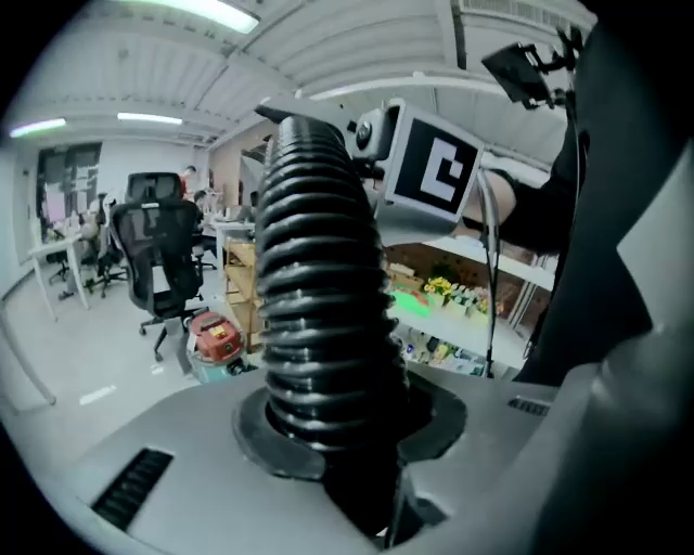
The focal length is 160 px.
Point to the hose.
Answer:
(321, 305)

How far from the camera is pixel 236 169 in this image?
2406mm

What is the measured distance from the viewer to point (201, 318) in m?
0.672

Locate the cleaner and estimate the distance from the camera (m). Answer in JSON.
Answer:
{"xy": [214, 337], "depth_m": 0.613}

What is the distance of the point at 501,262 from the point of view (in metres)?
0.585

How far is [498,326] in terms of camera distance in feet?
2.623

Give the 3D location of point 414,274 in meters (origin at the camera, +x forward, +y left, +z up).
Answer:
(1.380, -0.578, 0.018)

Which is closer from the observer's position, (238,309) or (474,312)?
(474,312)

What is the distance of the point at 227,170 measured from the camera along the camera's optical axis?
102.27 inches

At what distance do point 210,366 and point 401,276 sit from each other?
125.9cm

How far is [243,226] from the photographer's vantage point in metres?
1.939

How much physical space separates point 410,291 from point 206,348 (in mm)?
1137

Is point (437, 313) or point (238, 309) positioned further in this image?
point (238, 309)

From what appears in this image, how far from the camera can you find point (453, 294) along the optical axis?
926 millimetres

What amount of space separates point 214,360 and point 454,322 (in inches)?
50.70

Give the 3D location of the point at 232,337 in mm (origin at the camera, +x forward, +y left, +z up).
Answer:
(666, 562, -295)

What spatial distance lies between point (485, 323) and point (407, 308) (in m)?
0.545

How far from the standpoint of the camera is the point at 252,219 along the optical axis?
2252mm
